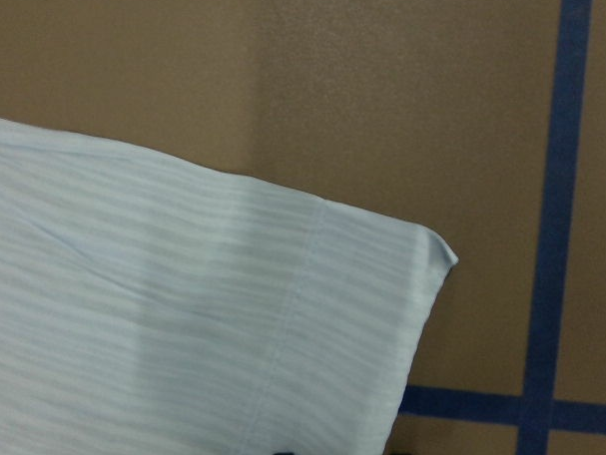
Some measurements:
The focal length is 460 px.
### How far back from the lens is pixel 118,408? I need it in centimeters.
about 15.2 centimeters

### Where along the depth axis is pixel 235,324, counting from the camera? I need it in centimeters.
about 15.1 centimeters

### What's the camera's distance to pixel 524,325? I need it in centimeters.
about 15.0 centimeters

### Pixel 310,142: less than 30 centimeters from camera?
yes

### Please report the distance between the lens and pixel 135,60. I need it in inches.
about 6.2 inches

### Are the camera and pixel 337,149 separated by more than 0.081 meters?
yes

